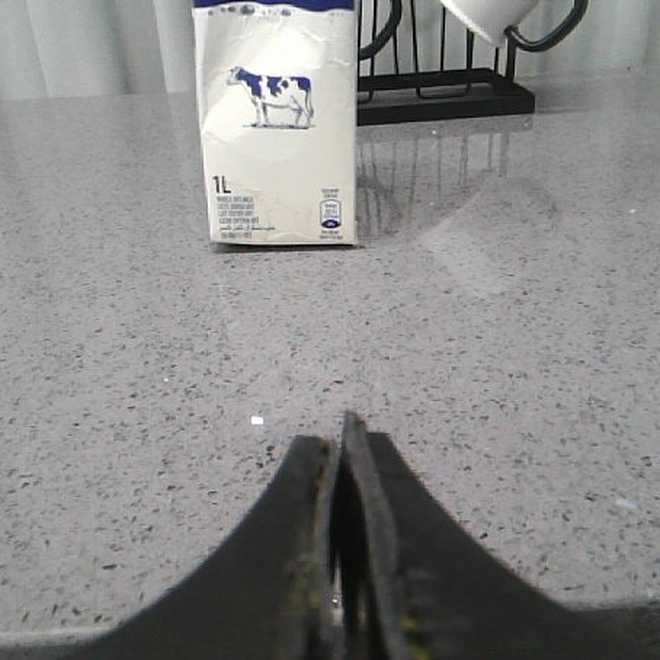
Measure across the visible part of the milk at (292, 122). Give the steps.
Actual size ≈ 7.2 cm
Opposite edges: (198, 122), (355, 122)
Apparent size = 355 − 198 = 157 px
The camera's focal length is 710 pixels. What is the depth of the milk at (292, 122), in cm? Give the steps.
Depth = focal length × actual size ÷ apparent size = 710 × 7.2 ÷ 157 = 32.6 cm
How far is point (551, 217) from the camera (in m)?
0.386
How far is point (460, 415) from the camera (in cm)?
23.4
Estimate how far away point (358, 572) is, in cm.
9.5
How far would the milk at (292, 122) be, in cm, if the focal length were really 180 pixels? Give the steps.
Depth = focal length × actual size ÷ apparent size = 180 × 7.2 ÷ 157 = 8.3 cm
